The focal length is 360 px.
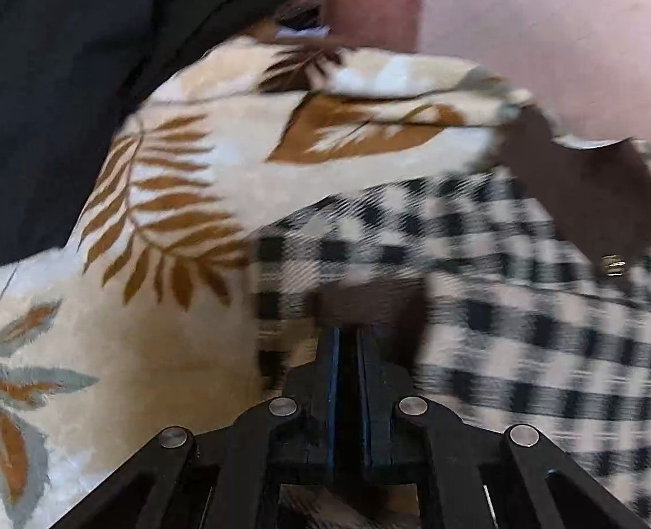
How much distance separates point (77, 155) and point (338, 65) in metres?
0.204

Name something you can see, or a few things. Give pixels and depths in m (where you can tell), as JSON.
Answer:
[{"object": "black-and-cream checked flannel shirt", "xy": [613, 365]}, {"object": "leaf-print fleece blanket", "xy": [61, 348], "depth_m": 0.152}]

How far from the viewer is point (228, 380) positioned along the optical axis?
0.514 ft

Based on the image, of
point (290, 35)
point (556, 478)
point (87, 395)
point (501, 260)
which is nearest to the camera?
point (556, 478)

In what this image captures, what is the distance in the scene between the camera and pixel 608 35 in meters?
0.214

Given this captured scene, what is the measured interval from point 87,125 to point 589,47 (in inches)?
17.49

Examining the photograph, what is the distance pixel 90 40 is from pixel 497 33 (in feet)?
1.121

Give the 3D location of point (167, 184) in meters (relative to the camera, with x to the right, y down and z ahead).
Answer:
(-0.100, -0.049, 0.205)

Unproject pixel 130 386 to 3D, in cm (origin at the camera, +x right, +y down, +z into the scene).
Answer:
(-9.6, 6.1, 15.0)

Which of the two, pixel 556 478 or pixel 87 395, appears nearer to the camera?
pixel 556 478

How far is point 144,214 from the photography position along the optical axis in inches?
7.62

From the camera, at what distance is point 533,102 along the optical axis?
0.912 feet

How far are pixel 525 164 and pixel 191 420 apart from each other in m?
0.254

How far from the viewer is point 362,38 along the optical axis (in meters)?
0.298

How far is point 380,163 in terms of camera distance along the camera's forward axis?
23.4 centimetres

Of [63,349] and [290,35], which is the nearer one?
[63,349]

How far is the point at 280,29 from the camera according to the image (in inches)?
10.05

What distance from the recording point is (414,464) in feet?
0.204
